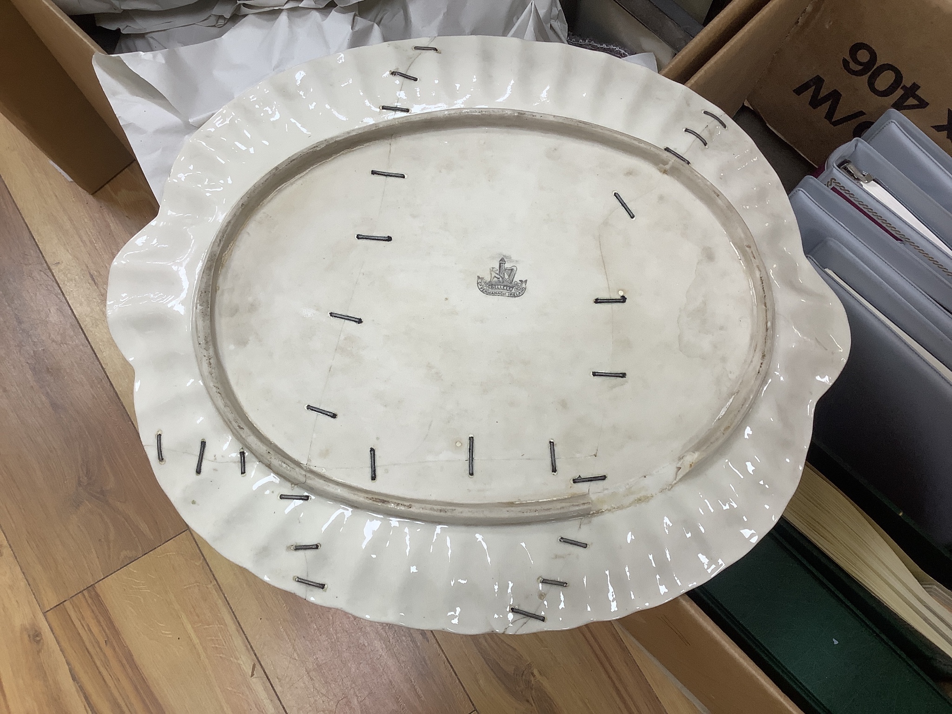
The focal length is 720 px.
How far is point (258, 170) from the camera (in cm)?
46.3
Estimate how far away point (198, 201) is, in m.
0.457
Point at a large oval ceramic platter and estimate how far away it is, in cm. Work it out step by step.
Position in the image: (474, 334)
Endpoints: (109, 306), (840, 363)
Size in pixels = sqrt((840 - 109)**2 + (363 - 306)**2) = 733 px
Physical size ~ 45.0 cm
Distance from the camera = focal length * physical size / size in pixels = 720 * 45.0 / 733 = 44.2 cm
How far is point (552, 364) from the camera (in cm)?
43.8
